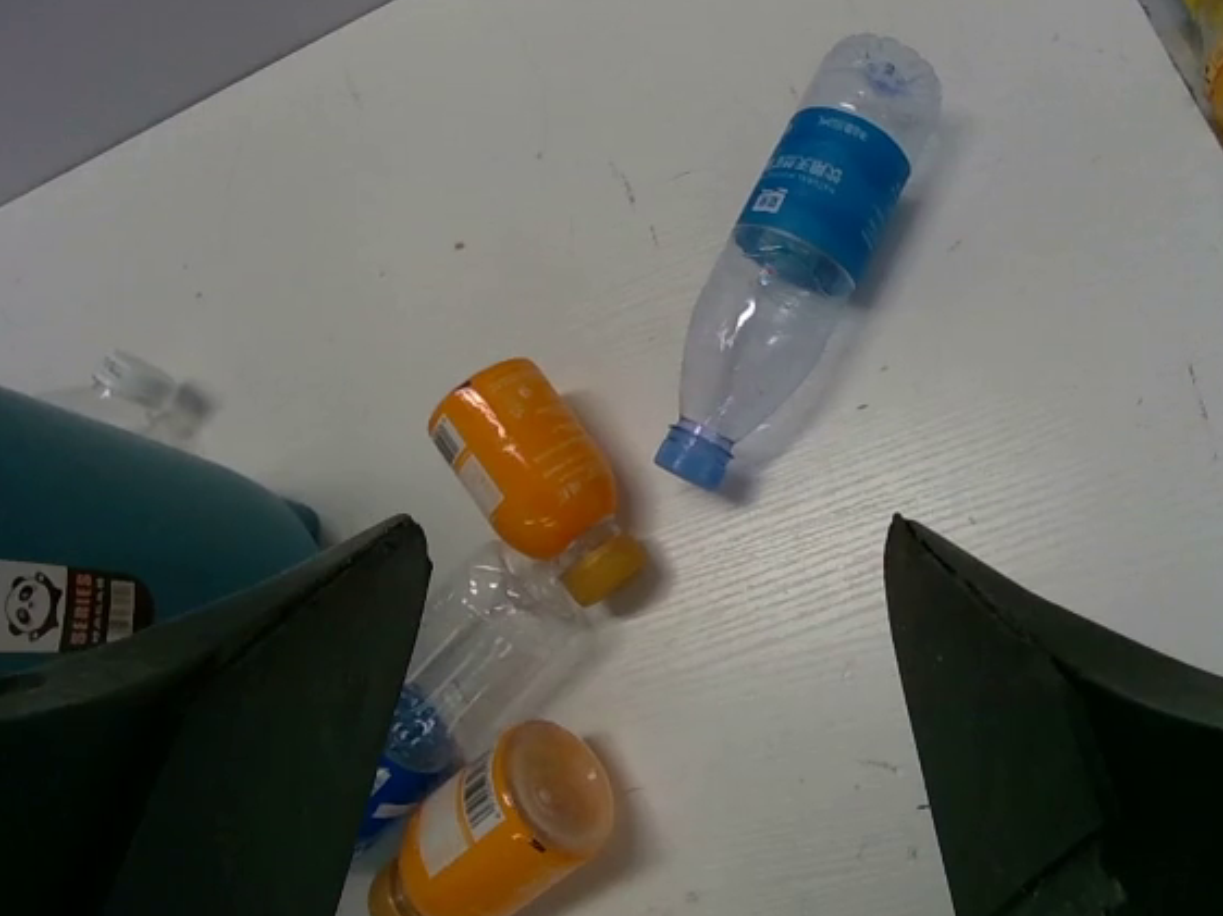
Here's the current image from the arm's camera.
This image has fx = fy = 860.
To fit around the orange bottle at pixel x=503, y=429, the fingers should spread fifty-nine millimetres.
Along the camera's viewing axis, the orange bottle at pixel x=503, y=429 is three hundred ninety millimetres out.
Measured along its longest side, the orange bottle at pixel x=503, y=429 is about one hundred eighteen millimetres.
